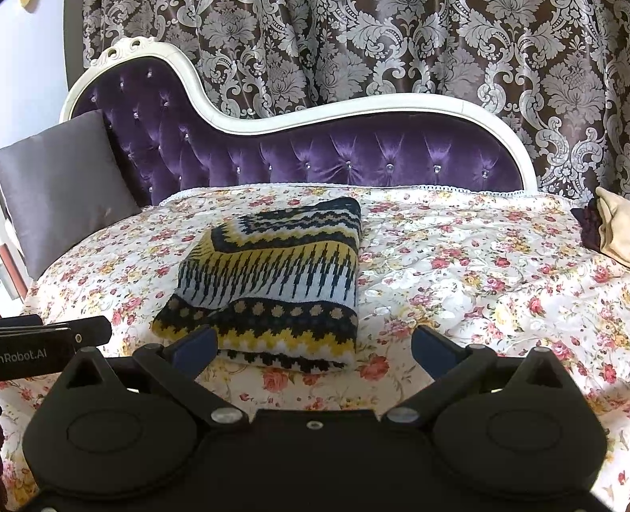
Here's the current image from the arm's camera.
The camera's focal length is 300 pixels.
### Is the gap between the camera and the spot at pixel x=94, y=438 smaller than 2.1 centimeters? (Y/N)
N

